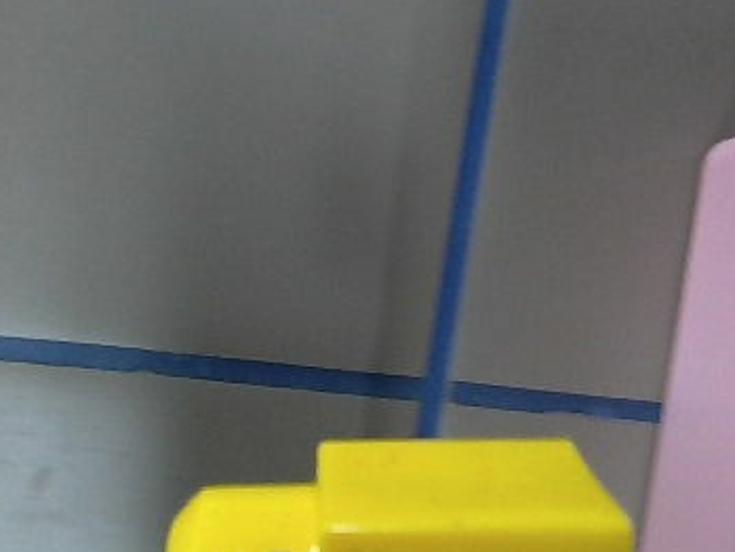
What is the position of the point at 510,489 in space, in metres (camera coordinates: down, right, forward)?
(0.028, 0.019, 0.128)

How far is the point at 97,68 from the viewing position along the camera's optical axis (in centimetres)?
39.9

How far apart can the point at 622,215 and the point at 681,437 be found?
9.9 centimetres

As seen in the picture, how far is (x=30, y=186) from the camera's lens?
40.0 centimetres

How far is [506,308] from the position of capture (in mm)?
437

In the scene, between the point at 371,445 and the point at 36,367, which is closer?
the point at 371,445

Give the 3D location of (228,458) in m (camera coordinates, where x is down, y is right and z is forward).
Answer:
(0.080, -0.061, 0.426)

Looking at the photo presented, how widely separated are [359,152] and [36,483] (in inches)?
7.77

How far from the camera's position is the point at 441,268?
430 mm

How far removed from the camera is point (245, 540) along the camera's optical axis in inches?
5.19

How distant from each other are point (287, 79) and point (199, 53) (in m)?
0.038

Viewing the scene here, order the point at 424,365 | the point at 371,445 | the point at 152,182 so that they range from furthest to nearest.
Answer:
the point at 424,365 → the point at 152,182 → the point at 371,445

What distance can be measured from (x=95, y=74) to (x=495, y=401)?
22.1 centimetres

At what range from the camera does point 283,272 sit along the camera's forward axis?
420 mm

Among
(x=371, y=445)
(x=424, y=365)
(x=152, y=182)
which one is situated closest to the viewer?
(x=371, y=445)

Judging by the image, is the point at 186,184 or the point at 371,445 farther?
the point at 186,184

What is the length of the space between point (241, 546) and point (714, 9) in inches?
14.80

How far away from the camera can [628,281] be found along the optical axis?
44.4 cm

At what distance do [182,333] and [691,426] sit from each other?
217 millimetres

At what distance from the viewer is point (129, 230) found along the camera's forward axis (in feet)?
1.339

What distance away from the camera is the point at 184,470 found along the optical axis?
1.390ft

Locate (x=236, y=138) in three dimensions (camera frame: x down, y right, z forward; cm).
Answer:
(-5.7, -5.4, 41.1)
